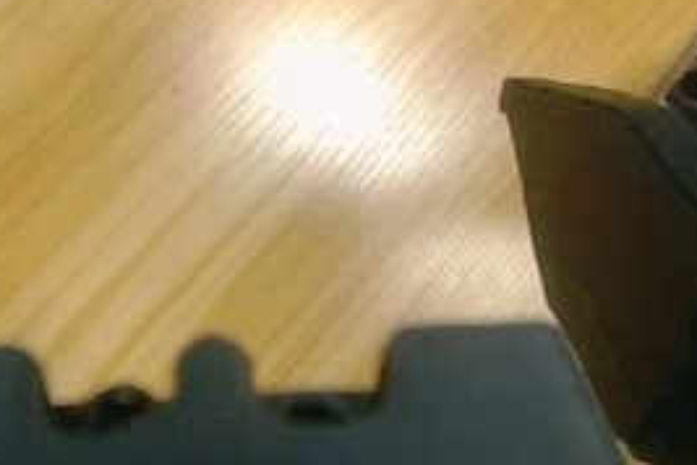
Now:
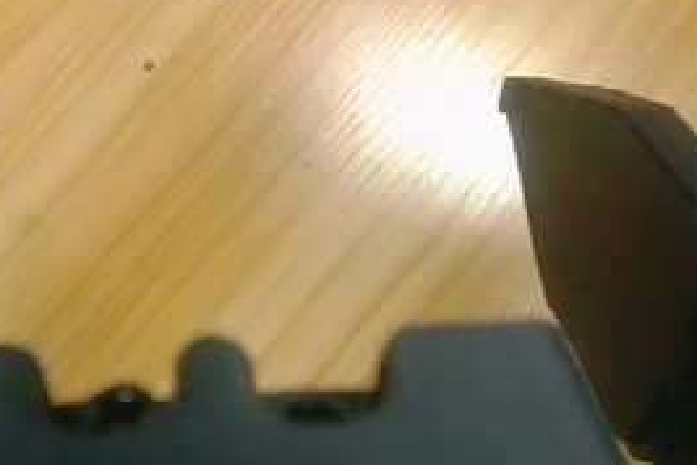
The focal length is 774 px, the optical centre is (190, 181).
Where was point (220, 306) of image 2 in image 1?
[77, 226]
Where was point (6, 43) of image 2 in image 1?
out of view
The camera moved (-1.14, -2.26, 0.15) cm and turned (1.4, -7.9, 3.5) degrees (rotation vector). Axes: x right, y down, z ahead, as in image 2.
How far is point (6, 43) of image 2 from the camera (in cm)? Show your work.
In image 1: out of view, so can't triangulate
Estimated depth ≈ 28.5 cm
